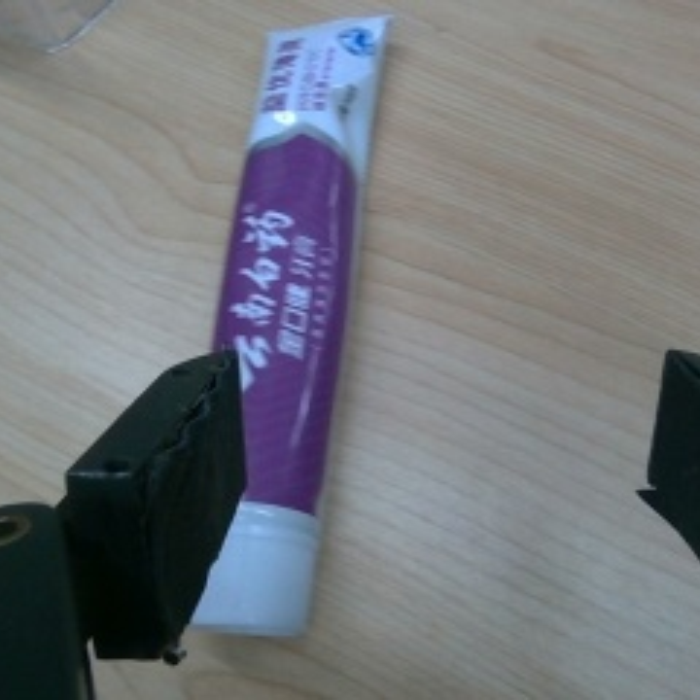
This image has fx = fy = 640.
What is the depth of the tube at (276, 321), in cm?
15.7
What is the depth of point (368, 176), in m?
0.20
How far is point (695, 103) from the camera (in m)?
0.21
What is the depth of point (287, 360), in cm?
15.2
